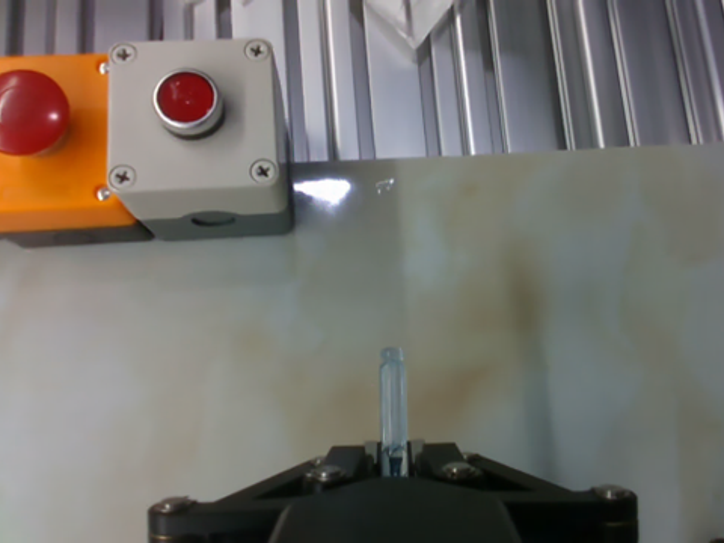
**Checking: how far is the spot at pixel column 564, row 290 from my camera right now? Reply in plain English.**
The estimated depth of the spot at pixel column 564, row 290 from the camera is 0.385 m.

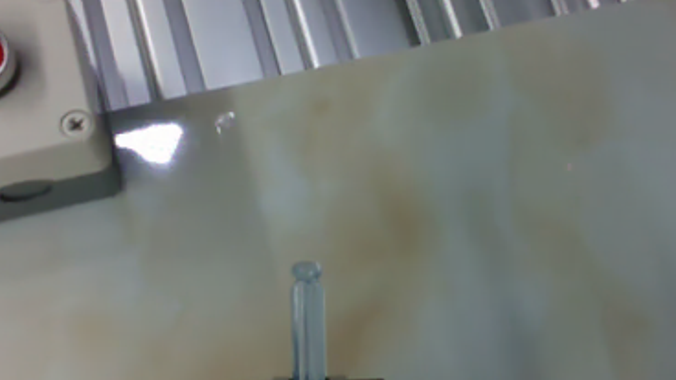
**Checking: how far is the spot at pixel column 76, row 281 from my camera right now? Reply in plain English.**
The estimated depth of the spot at pixel column 76, row 281 from the camera is 0.380 m.

